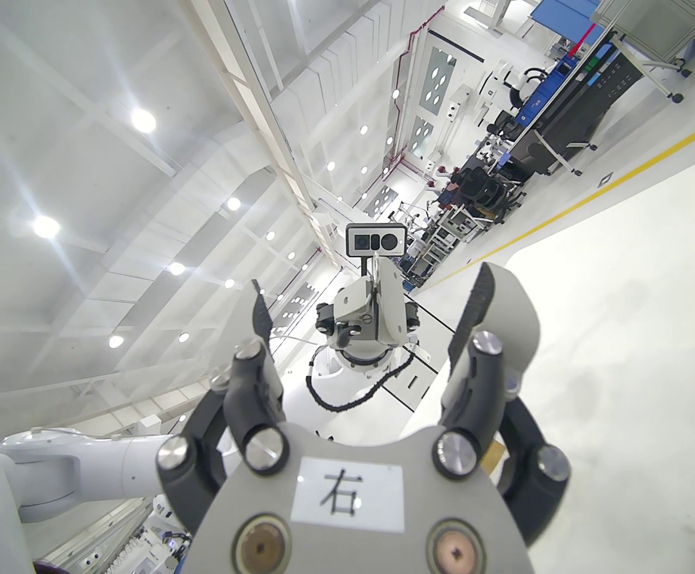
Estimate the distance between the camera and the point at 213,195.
3.37 m
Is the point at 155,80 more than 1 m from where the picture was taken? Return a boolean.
true
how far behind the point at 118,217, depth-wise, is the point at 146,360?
1.48 m
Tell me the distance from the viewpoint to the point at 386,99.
5.39 m
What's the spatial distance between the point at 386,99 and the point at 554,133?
3.74 m
